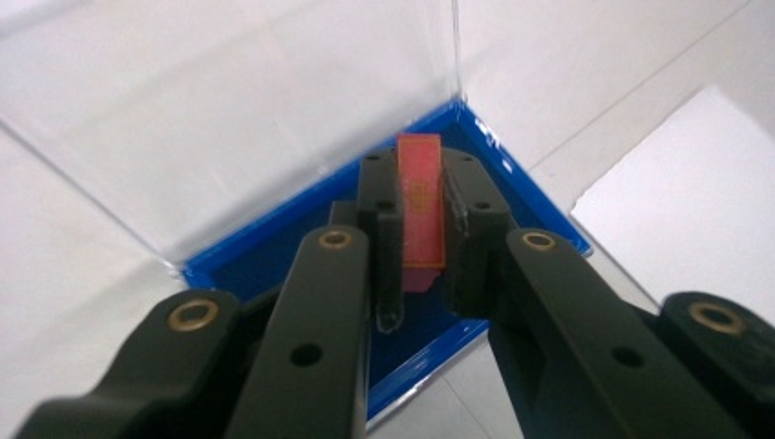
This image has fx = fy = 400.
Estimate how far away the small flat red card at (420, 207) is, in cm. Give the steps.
True span ~ 4.4 cm
Edge pixels: (418, 133), (423, 289)
Span in the image = sqrt((423 - 418)**2 + (289 - 133)**2) = 156 px
Depth = focal length * true span / span in the image = 400 * 4.4 / 156 = 11.3 cm
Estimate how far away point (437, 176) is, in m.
0.11
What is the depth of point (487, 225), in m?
0.09
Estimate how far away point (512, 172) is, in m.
0.16
